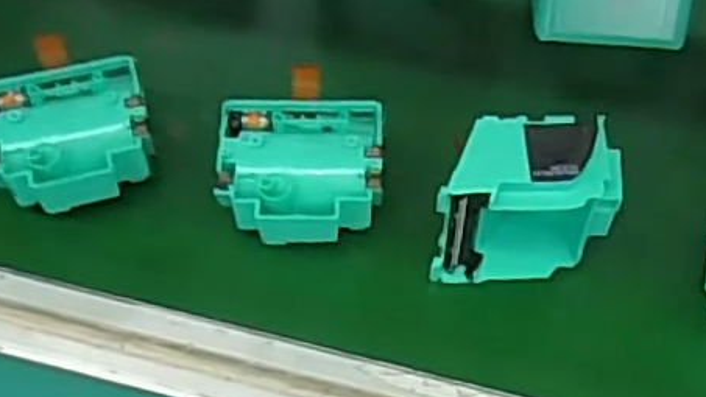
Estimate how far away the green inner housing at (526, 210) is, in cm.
42.3
